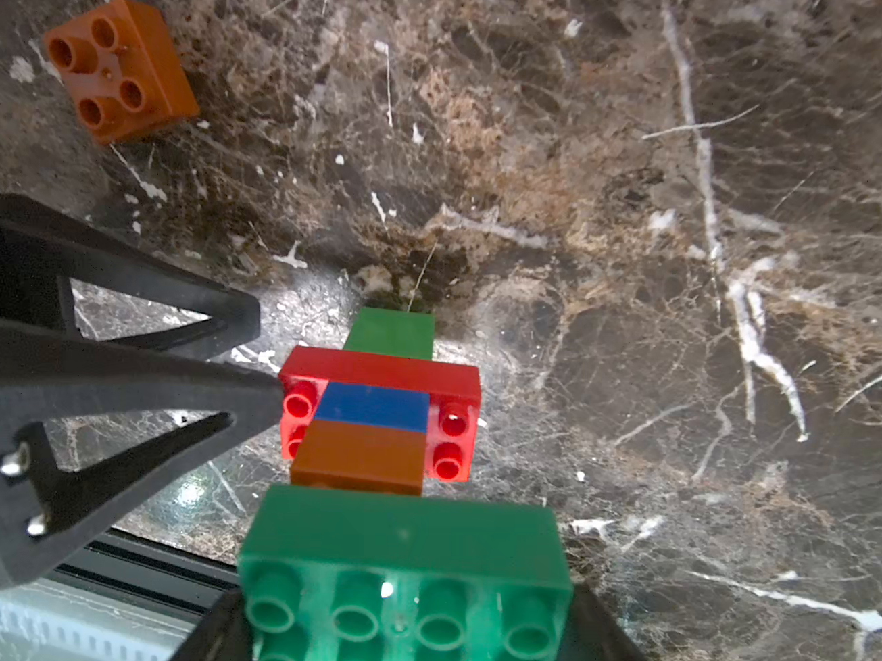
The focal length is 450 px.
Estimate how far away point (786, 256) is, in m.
0.17
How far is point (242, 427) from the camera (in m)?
0.14
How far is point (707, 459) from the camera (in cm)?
20.8
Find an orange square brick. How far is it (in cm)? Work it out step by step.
Location: (112, 53)
Endpoints: (68, 91), (175, 49)
Span in the image = sqrt((175 - 68)**2 + (91 - 49)**2) = 115 px
Actual span ~ 3.6 cm
Depth = focal length * actual span / span in the image = 450 * 3.6 / 115 = 14.1 cm
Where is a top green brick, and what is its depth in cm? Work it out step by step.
Location: (387, 332)
Endpoints: (352, 328), (433, 338)
Span in the image = sqrt((433 - 352)**2 + (338 - 328)**2) = 82 px
Actual span ~ 3.1 cm
Depth = focal length * actual span / span in the image = 450 * 3.1 / 82 = 17.0 cm
